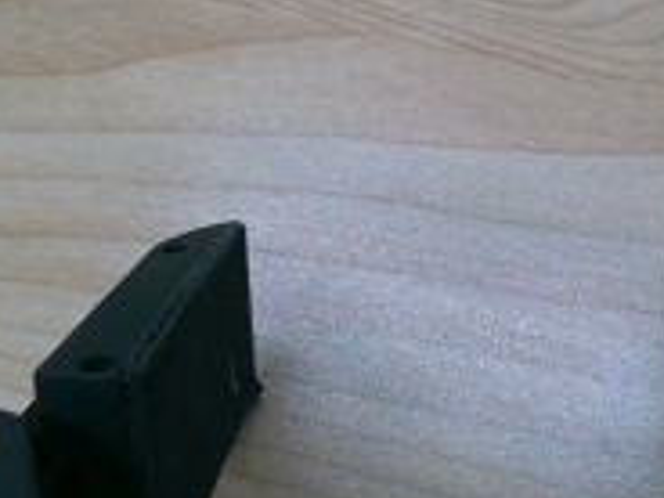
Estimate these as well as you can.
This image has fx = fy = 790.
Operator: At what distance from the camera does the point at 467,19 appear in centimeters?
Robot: 13.5
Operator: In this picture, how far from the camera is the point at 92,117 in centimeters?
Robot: 13.3
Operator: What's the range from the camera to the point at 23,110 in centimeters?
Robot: 13.5
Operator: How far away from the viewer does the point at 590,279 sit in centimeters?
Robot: 10.9
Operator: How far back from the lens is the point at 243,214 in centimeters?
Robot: 12.1
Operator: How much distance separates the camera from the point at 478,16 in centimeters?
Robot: 13.5
